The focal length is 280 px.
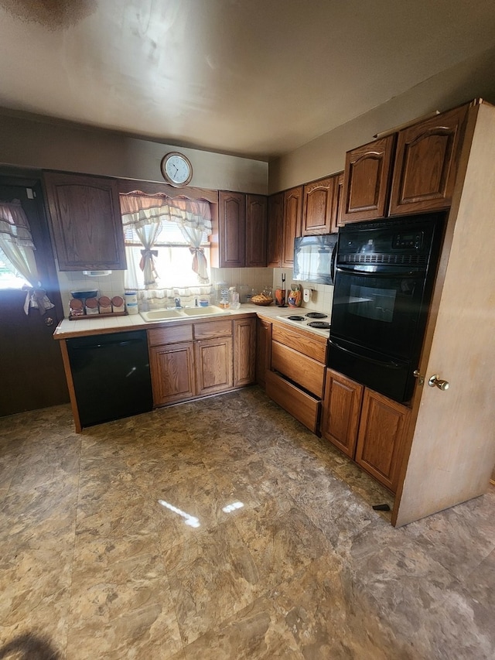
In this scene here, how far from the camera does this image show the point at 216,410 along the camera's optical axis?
2.86 metres

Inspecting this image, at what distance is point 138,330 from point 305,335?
58.8 inches

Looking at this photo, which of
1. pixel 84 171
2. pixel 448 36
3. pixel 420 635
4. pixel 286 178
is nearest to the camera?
pixel 420 635

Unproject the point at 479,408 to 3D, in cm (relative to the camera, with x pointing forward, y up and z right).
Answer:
(161, -45, 131)

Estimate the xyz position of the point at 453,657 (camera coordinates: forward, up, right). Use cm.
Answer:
(110, -127, 80)

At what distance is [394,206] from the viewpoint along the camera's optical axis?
5.25 ft

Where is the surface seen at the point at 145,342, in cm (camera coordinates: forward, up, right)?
(262, -11, -94)

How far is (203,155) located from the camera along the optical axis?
297 cm

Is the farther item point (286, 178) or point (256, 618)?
point (286, 178)

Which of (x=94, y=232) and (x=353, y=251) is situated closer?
(x=353, y=251)

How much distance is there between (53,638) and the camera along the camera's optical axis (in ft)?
3.76

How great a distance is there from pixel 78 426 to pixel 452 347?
2806 mm

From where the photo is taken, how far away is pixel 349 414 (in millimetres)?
2088

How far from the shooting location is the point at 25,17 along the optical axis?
128 cm

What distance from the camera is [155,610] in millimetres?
1241

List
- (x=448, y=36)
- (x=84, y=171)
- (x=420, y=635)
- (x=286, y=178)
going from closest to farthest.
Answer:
1. (x=420, y=635)
2. (x=448, y=36)
3. (x=84, y=171)
4. (x=286, y=178)

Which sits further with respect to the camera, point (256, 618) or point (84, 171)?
point (84, 171)

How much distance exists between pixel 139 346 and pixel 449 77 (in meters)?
2.84

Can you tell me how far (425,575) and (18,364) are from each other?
3478 mm

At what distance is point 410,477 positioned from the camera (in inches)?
60.7

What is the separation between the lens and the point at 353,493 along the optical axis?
188 centimetres

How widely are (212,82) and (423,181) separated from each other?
1.40m

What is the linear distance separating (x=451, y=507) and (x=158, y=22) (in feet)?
10.0
